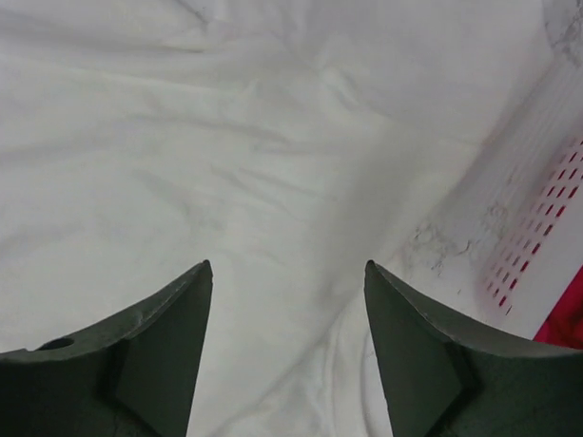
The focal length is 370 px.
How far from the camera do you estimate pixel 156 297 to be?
107mm

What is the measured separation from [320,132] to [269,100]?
0.124 feet

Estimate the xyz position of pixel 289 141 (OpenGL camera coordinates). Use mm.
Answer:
(-1, 50, -240)

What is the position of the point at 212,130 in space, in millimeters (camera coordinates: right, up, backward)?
(-51, 57, -242)

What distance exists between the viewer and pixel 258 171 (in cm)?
24.5

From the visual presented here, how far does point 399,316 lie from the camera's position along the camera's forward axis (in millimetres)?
103

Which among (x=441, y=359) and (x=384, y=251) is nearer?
(x=441, y=359)

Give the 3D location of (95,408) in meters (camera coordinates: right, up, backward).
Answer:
(-0.033, -0.032, -0.062)

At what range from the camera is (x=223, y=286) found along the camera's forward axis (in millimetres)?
263

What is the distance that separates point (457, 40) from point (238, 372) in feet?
0.881

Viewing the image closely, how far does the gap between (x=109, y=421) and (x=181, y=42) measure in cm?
22.4

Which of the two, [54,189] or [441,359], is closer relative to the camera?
[441,359]

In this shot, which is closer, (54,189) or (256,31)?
(256,31)

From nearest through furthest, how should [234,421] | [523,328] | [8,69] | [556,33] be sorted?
1. [523,328]
2. [556,33]
3. [8,69]
4. [234,421]

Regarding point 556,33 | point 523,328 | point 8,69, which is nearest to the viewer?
point 523,328

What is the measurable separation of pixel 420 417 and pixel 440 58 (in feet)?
0.685

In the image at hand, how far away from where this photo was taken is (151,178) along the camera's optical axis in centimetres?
25.1

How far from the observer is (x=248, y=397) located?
0.919 feet

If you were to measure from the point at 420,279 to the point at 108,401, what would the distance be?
22.5cm

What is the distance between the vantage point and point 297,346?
0.881 ft

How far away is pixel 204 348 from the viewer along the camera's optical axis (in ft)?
0.900

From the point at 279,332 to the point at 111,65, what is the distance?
21.2 centimetres

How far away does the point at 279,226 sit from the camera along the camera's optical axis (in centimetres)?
25.2
